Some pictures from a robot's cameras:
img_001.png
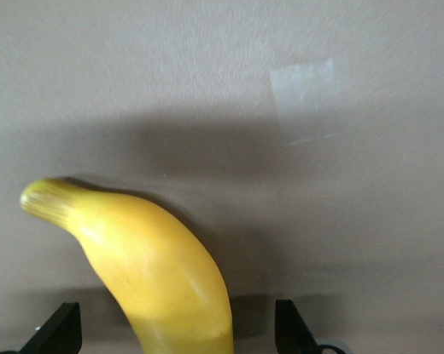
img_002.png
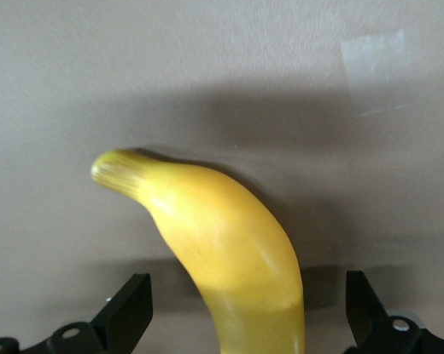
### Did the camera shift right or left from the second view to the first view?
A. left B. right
B. right

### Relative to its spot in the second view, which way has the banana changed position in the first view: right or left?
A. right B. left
B. left

